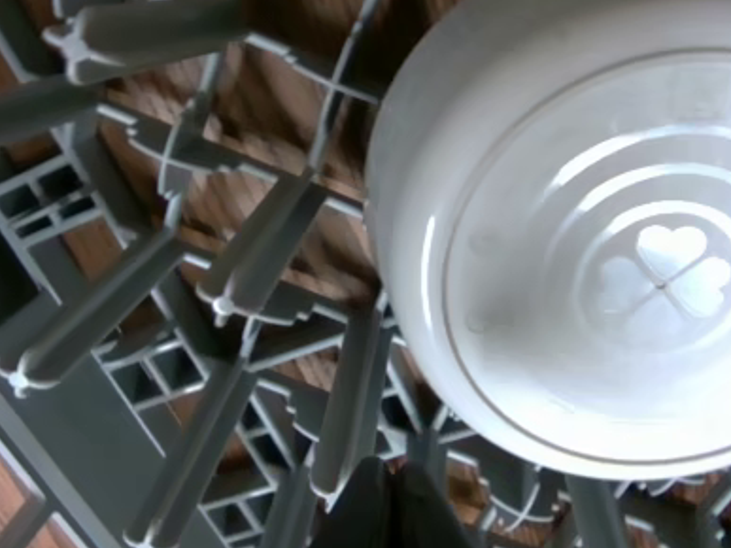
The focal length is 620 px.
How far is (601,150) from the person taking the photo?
0.094 meters

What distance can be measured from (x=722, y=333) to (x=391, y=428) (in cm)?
13.6

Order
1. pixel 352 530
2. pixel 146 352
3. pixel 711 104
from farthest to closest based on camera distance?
pixel 146 352
pixel 711 104
pixel 352 530

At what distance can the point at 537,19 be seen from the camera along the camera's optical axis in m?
0.095

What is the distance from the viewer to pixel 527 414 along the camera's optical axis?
0.118 metres

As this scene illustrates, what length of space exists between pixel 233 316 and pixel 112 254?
4.6cm

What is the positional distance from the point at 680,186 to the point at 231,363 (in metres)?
0.161

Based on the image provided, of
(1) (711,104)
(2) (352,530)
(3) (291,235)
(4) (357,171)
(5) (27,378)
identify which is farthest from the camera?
(4) (357,171)

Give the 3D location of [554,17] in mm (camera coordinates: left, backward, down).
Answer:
(-29, -93, -40)

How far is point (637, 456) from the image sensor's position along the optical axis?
121 millimetres

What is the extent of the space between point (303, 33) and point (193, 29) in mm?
45

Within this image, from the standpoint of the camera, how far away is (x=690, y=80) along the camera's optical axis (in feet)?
0.291

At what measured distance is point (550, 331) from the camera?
109 millimetres

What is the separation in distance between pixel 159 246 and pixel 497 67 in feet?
0.430

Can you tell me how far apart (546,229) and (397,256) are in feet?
0.085

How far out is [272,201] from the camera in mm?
170

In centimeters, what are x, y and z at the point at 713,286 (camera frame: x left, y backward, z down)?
(-6.0, -10.3, 0.2)

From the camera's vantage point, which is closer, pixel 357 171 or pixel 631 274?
pixel 631 274

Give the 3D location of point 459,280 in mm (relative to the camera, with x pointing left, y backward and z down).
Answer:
(-16, -105, 1)

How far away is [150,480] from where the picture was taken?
9.21 inches

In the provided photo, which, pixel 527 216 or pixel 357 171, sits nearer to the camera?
pixel 527 216

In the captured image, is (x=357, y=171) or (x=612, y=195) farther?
(x=357, y=171)

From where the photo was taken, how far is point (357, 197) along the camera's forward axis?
194 mm
